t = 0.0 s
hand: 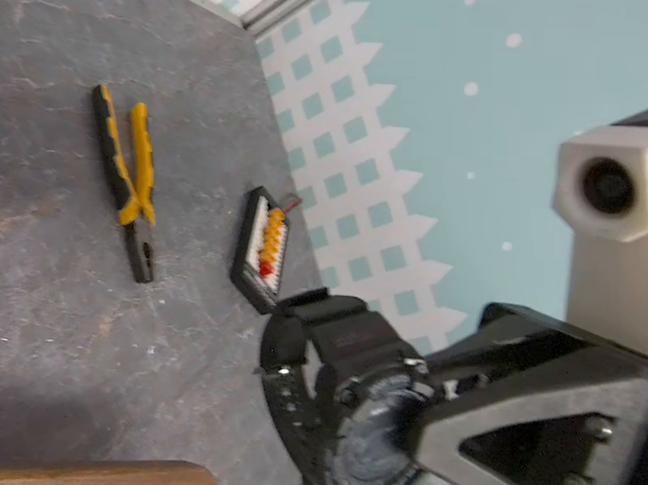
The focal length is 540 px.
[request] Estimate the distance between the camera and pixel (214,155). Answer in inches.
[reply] 24.8
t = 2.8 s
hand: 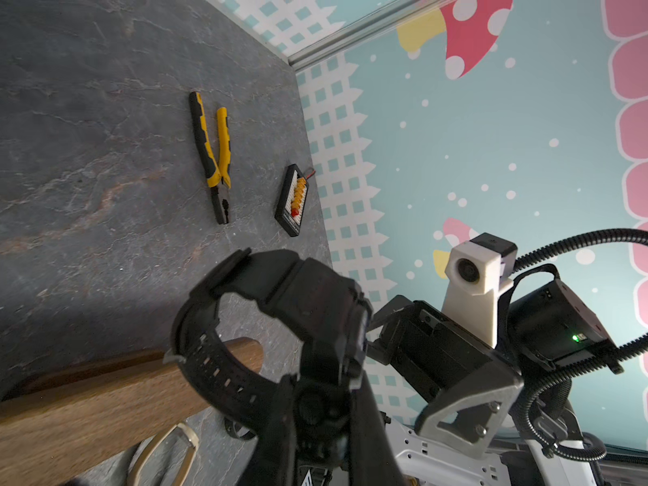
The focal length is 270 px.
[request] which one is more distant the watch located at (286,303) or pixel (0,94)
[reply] pixel (0,94)
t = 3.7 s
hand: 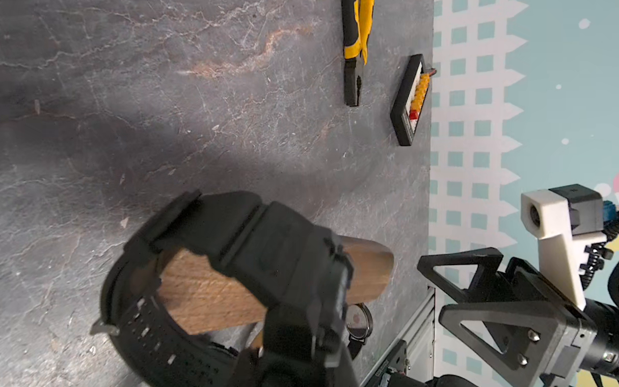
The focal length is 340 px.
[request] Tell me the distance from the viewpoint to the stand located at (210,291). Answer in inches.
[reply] 6.1
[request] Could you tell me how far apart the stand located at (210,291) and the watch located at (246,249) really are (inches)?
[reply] 2.8
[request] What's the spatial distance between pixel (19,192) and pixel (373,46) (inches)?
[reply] 16.9
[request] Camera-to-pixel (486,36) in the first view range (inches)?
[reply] 30.1
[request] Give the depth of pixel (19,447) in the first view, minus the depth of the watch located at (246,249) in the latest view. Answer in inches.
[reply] 8.2
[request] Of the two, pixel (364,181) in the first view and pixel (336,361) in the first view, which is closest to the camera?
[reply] pixel (336,361) in the first view
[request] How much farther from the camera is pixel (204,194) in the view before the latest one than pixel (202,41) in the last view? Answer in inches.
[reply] 5.9
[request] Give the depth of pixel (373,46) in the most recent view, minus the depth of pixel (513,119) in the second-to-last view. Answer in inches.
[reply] -4.6
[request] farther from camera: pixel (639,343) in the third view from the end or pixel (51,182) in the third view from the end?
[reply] pixel (51,182) in the third view from the end
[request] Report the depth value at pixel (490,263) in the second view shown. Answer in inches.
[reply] 8.3
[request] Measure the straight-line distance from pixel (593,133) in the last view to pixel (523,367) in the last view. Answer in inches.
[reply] 20.6
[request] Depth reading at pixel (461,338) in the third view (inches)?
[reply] 11.8
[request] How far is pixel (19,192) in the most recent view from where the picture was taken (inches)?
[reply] 6.0
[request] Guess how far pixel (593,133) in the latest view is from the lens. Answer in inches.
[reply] 24.6
